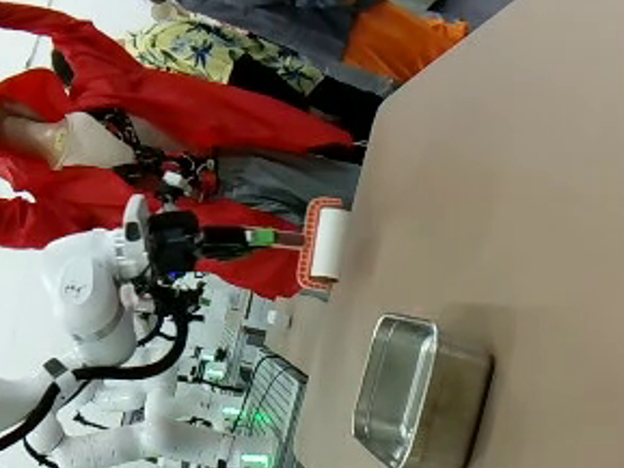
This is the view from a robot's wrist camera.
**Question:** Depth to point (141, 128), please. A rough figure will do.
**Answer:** It's about 186cm away.

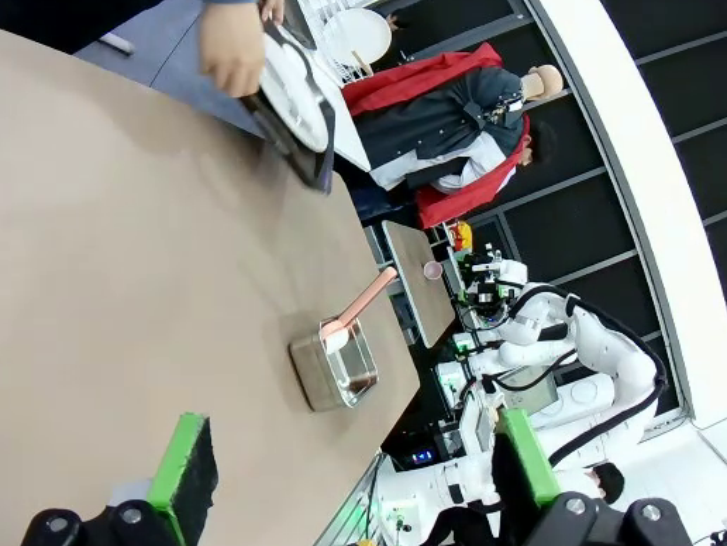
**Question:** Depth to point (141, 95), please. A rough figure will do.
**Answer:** It's about 56cm away.

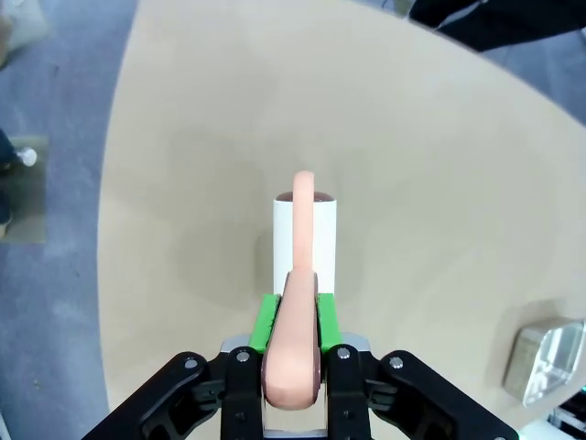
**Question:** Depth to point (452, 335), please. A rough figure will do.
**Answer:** It's about 36cm away.

